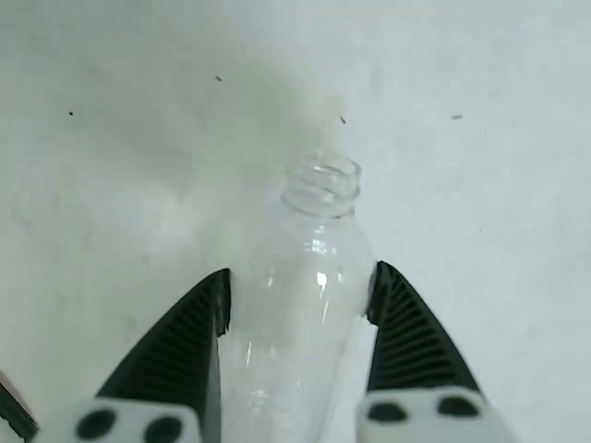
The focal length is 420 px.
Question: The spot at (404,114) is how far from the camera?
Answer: approximately 5.6 inches

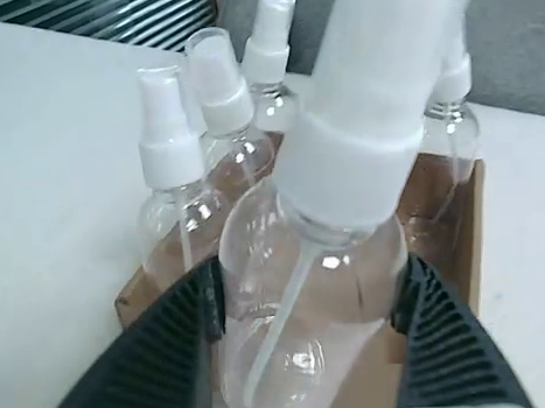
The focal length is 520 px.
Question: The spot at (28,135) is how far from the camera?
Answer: approximately 18.2 inches

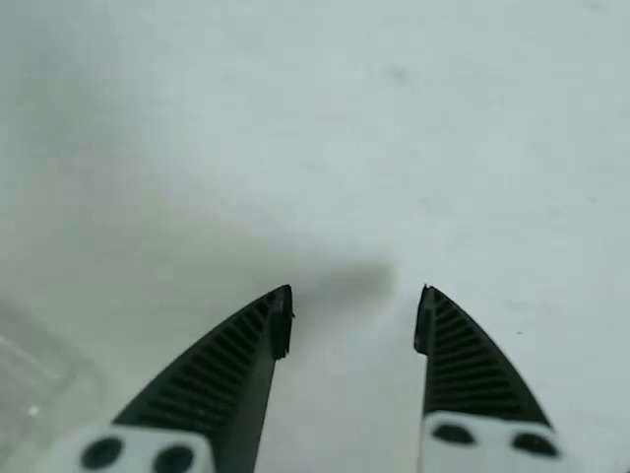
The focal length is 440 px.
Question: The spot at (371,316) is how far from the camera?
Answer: approximately 6.6 inches

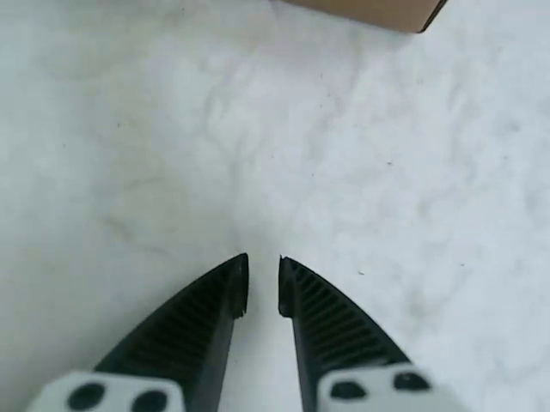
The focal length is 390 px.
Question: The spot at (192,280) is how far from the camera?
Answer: approximately 5.9 inches

